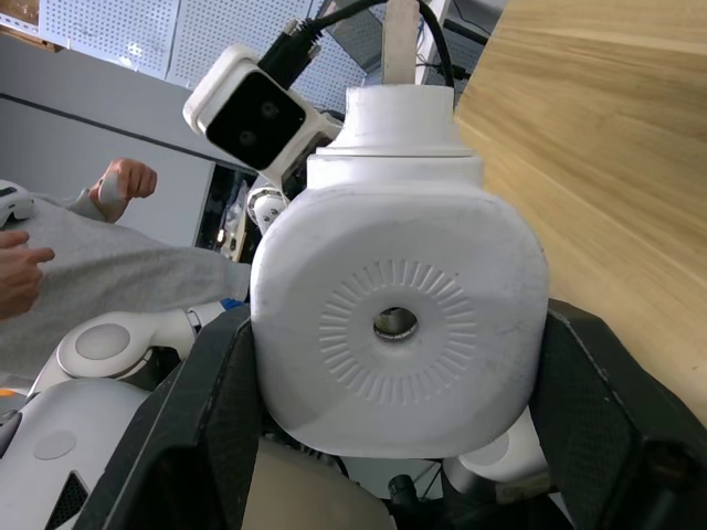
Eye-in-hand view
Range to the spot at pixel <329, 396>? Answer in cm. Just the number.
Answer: 8.6
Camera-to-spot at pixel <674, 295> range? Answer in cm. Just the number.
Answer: 30.5
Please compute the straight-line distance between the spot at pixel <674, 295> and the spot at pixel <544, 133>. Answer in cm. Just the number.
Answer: 24.4
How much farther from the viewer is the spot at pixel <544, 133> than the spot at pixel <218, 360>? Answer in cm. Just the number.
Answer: 40.9
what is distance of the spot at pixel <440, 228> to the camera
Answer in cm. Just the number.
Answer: 7.6
